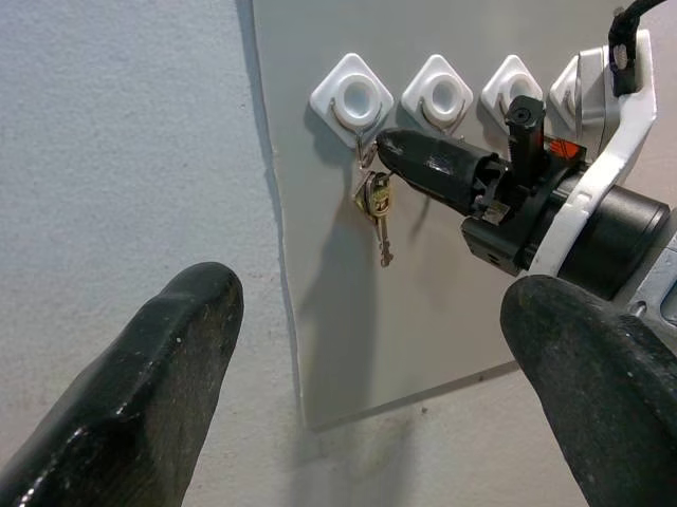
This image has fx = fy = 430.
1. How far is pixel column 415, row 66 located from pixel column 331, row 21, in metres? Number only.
0.056
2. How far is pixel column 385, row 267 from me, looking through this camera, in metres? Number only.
0.276
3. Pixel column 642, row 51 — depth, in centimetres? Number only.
17.6
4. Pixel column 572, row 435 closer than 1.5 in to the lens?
no
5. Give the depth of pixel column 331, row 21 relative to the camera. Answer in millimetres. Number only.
234
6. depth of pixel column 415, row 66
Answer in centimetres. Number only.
25.7
